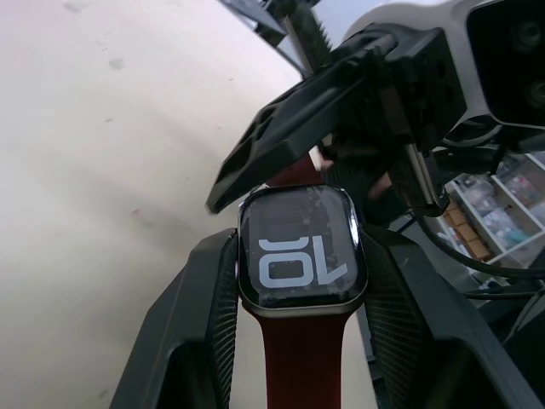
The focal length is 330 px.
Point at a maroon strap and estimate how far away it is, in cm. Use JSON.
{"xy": [303, 347], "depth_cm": 8.5}
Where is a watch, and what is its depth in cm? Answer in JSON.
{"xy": [301, 257], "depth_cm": 8.6}
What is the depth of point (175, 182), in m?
0.191
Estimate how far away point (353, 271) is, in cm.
8.2
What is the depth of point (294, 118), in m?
0.100
